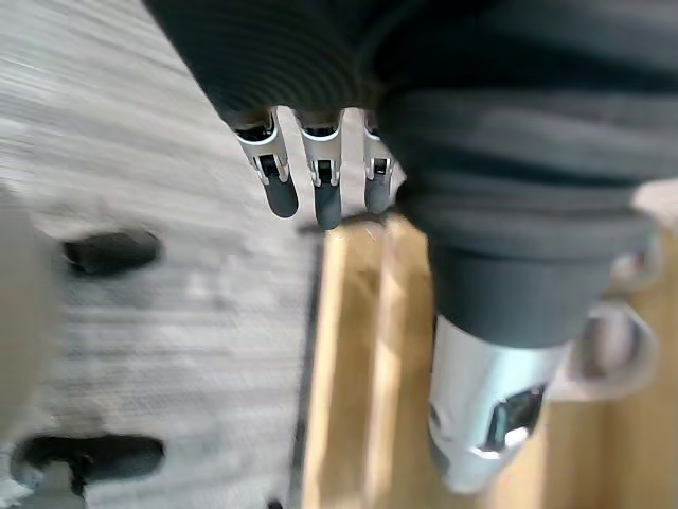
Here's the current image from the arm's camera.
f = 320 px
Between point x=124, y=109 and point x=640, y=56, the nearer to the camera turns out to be point x=640, y=56.
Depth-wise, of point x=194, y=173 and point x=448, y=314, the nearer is point x=448, y=314.
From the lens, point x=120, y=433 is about 49.0 cm away.
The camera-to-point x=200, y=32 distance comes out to 6.5 cm.
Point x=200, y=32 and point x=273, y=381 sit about 62.7 cm from each other.
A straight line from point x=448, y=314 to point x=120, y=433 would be 61.3 cm long.
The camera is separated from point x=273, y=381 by 61.8 cm.
